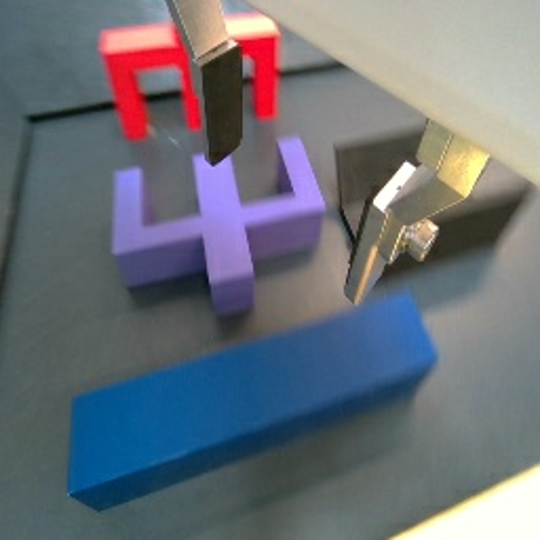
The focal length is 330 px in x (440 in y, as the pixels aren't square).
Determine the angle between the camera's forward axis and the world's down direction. 38 degrees.
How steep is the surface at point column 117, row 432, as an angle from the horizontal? 1 degree.
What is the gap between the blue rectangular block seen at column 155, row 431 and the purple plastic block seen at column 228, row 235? 40 millimetres.
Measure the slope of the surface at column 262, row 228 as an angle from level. 88 degrees.
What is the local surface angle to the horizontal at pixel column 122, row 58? 88 degrees.
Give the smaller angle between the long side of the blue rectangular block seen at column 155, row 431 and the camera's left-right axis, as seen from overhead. 16 degrees.
